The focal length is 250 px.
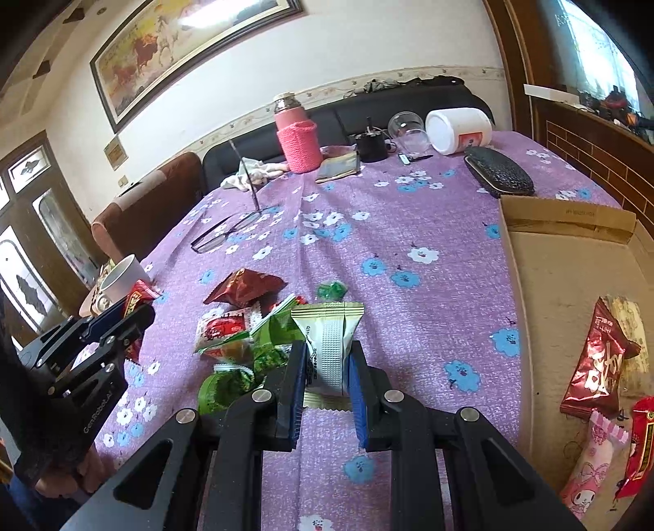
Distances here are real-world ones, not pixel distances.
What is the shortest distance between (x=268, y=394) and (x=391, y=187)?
0.332m

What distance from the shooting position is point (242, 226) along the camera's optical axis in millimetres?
390

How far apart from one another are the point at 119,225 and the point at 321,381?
1454 mm

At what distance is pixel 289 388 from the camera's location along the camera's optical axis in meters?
0.080

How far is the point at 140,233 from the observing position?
3.762 feet

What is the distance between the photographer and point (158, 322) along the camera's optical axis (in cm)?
27.5

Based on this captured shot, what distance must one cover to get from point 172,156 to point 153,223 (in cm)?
82.7

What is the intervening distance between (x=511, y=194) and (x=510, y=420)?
9.41 inches

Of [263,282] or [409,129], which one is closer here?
[263,282]

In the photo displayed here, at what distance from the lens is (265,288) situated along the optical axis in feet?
0.762

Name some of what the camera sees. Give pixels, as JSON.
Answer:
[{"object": "shiny red pouch", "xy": [593, 368]}, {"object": "cardboard box", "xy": [564, 221]}]

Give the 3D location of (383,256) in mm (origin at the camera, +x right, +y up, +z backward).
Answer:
(56, 23, -227)

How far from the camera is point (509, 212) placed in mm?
184

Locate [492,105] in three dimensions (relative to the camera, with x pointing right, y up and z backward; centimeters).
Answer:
(108.9, 113.3, -103.0)

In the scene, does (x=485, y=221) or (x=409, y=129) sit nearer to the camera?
(x=485, y=221)

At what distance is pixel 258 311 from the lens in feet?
0.729

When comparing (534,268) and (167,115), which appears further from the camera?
(167,115)

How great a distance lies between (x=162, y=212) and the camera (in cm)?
128.6
